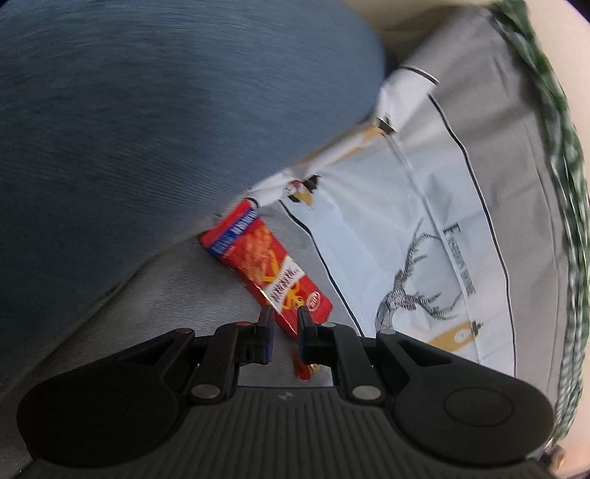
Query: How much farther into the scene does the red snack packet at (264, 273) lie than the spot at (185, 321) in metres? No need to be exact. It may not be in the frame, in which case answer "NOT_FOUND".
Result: 0.05 meters.
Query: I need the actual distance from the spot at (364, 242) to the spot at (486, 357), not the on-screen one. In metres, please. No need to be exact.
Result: 0.40 meters.
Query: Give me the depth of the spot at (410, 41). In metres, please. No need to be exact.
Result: 0.34 meters.
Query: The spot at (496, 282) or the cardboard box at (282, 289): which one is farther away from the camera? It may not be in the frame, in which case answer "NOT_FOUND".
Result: NOT_FOUND
